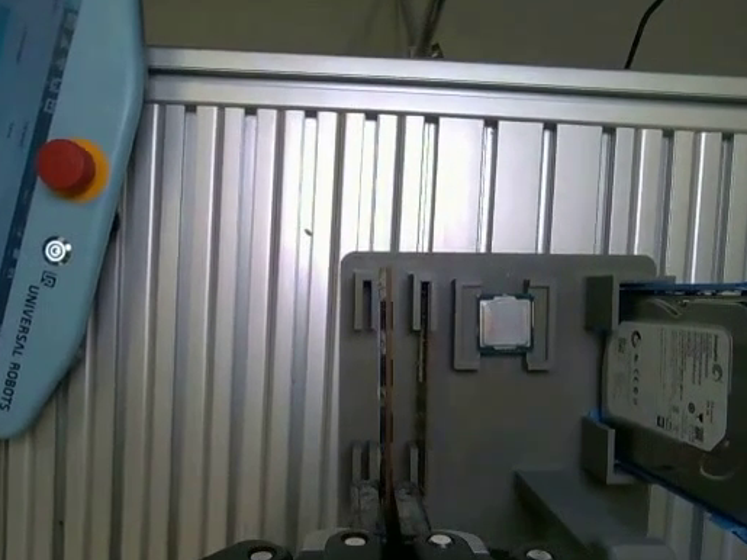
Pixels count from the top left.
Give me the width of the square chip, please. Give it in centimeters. 3.3 cm
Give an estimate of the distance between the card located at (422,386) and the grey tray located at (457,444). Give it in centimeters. 4.6 cm
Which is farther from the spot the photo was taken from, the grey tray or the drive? the grey tray
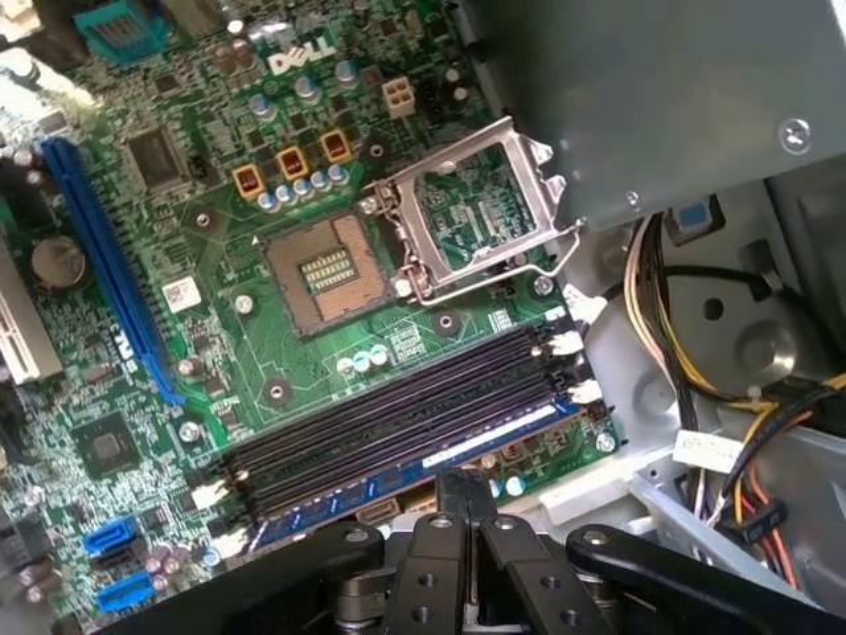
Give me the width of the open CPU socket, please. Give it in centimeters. 4.0 cm
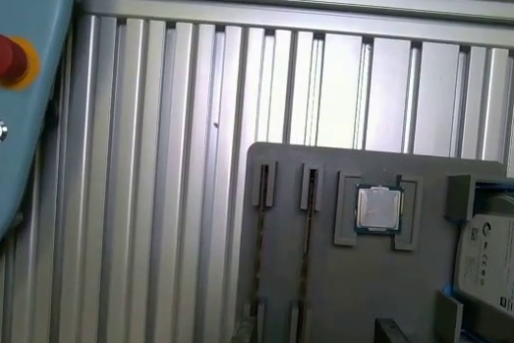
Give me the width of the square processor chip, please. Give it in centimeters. 3.5 cm
